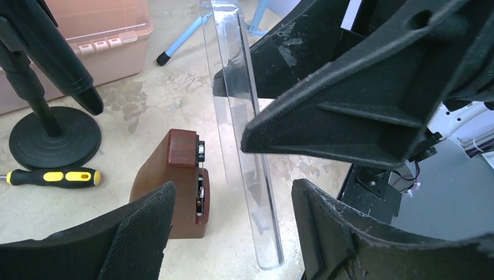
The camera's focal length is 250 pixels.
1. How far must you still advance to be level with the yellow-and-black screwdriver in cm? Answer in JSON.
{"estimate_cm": 10.6}
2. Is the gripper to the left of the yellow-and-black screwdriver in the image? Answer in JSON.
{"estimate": false}
